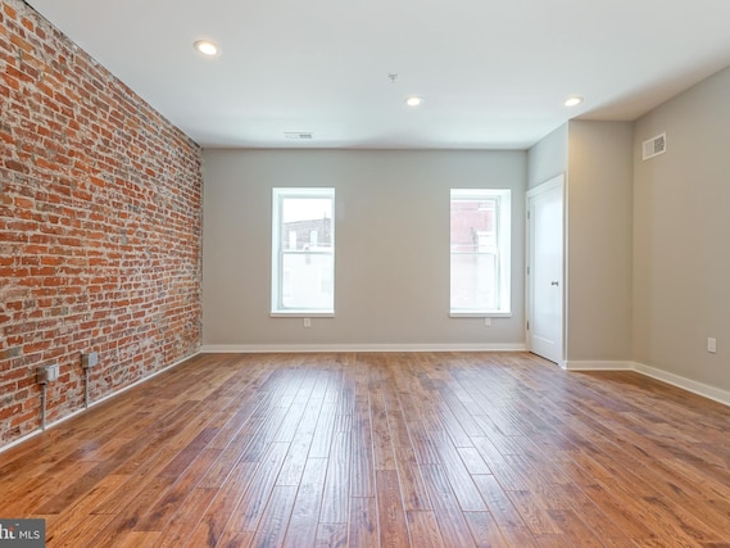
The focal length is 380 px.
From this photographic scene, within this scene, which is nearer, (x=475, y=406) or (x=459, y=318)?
(x=475, y=406)

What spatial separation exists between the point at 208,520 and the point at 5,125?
246 cm

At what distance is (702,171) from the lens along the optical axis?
3244mm

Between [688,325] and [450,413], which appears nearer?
[450,413]

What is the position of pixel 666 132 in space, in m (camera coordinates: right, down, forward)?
(2.92, -1.37, 3.63)

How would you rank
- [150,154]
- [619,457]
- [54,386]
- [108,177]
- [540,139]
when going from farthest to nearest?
[540,139] > [150,154] > [108,177] > [54,386] > [619,457]

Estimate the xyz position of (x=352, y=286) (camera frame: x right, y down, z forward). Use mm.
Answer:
(-169, 170, 4993)

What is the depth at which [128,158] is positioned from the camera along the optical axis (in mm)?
3410

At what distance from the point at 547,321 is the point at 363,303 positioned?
2264mm

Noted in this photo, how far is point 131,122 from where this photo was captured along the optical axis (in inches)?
135

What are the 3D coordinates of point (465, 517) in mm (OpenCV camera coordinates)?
(420, 1022, 1576)

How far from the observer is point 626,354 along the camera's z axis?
4.09 m

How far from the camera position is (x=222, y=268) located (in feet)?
16.4

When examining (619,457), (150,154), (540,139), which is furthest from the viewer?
(540,139)

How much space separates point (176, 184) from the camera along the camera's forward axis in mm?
4273

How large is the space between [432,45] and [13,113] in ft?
8.90

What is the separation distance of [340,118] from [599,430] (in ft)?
11.7

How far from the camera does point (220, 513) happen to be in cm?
160

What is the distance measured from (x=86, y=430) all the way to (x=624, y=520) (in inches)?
119

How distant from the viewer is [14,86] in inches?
89.0

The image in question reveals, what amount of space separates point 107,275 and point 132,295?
410 mm

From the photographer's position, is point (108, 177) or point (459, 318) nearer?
point (108, 177)

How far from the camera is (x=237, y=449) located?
220cm
